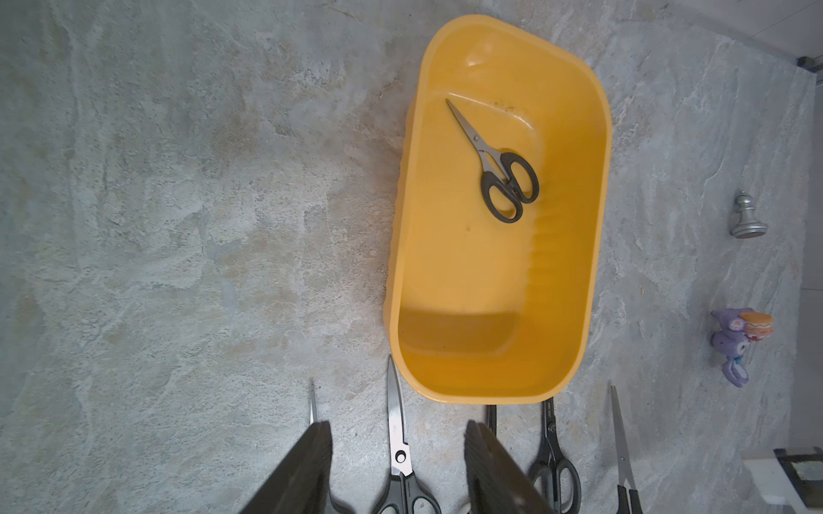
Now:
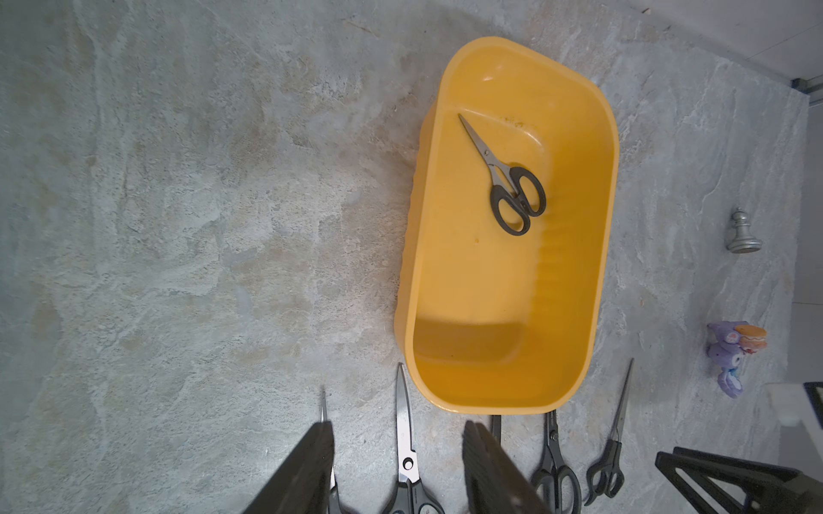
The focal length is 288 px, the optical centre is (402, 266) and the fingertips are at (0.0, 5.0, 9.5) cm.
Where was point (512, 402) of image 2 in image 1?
[507, 392]
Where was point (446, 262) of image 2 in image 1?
[436, 251]
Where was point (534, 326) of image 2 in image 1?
[528, 316]
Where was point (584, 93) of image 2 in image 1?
[575, 74]
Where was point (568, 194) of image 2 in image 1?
[561, 179]
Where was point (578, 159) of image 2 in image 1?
[570, 142]
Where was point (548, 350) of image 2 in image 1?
[542, 339]
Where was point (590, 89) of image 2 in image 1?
[582, 69]
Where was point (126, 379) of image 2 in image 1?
[111, 373]
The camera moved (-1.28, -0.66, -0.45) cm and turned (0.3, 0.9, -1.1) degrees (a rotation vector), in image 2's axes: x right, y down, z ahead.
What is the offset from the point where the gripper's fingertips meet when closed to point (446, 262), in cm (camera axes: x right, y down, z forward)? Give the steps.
In image 1: (436, 251)
Lens distortion: small
Without the rotation = (436, 251) rotated by (-0.3, -0.9, 1.1) degrees = (432, 253)
Disparity in x = 432 − 446 = -14 px
Pixels from centre = 432 − 402 = 30 px
Depth = (focal length × move right − pixels from centre × move ahead) / disparity = (288 × (-1.28) − 30 × (-0.45)) / (-14) = (-368.64 − (-13.5)) / (-14) = -355.14 / (-14) = 25.4 cm
Right of the camera = (x − centre x) × depth / focal length = (446 − 402) × 25.4 / 288 = 3.9 cm
Down from the camera = (y − centre y) × depth / focal length = (262 − 266) × 25.4 / 288 = -0.4 cm
From the fingertips = (right, down, depth) − fingertips = (3.9, -0.4, 25.4) − (0.0, 5.0, 9.5) = (3.9, -5.4, 15.9) cm
Would the fingertips close on that exact spot? no
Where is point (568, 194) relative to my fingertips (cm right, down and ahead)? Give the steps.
In image 1: (561, 179)
Lens distortion: small
Without the rotation = (561, 179) rotated by (-0.3, -0.9, 1.1) degrees = (557, 184)
Disparity in x = 557 − 568 = -11 px
Pixels from centre = 557 − 402 = 155 px
Depth = (focal length × move right − pixels from centre × move ahead) / disparity = (288 × (-1.28) − 155 × (-0.45)) / (-11) = (-368.64 − (-69.75)) / (-11) = -298.89 / (-11) = 27.2 cm
Right of the camera ≈ 15.7 cm
Down from the camera ≈ -6.4 cm
From the fingertips = (right, down, depth) − fingertips = (15.7, -6.4, 27.2) − (0.0, 5.0, 9.5) = (15.7, -11.4, 17.7) cm
Would the fingertips close on that exact spot? no
